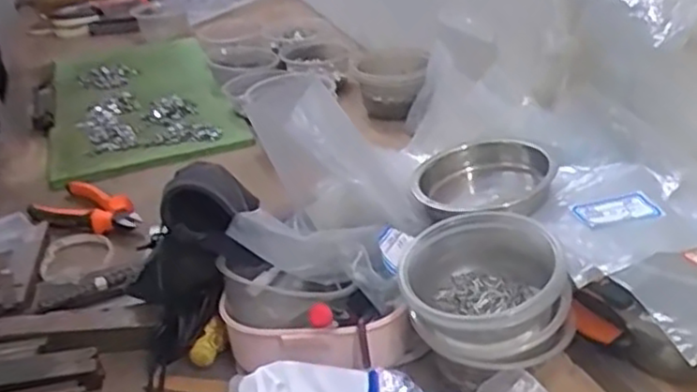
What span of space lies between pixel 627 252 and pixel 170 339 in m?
0.346

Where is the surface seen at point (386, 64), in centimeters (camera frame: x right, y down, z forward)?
(5.5, -19.0, 103.9)

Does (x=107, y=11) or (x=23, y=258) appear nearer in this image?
(x=23, y=258)

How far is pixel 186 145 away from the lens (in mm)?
932

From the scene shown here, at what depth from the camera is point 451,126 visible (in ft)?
2.319

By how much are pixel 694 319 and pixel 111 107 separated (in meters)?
0.829

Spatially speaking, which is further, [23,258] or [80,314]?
[23,258]

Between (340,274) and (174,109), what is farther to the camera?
(174,109)

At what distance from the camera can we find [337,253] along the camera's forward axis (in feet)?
1.855

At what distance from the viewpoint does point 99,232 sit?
0.758 m

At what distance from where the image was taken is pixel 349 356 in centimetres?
53.1

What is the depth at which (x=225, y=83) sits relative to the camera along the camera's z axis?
1.057m

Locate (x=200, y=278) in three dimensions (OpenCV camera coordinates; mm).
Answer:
(-122, 68, 597)

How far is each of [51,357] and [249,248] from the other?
173mm

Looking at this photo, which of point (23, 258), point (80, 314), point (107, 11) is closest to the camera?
point (80, 314)

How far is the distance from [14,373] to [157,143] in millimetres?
423

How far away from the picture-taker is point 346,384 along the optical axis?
507 millimetres

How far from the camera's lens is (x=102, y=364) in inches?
23.32

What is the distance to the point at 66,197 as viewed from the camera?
2.707 ft

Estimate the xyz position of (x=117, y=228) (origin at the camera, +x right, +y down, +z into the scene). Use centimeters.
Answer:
(-24.3, 3.4, 76.0)

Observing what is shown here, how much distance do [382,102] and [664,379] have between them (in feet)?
1.774

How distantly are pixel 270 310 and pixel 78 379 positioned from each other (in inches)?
6.10

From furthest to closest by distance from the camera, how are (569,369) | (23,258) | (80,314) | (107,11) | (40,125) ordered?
(107,11) > (40,125) > (23,258) > (80,314) > (569,369)
